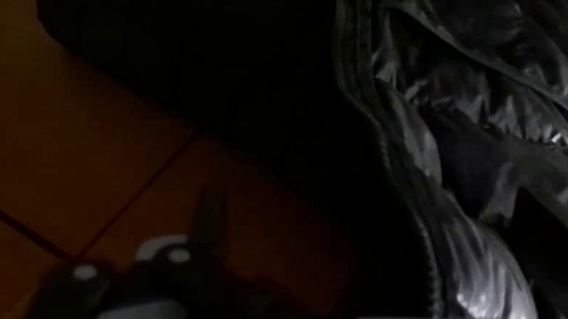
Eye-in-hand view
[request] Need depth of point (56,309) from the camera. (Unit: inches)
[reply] about 3.7 in
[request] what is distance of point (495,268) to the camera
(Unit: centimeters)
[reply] about 16.0 cm
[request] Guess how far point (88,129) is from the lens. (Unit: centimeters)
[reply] about 30.3 cm
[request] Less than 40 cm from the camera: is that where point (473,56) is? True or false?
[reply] true
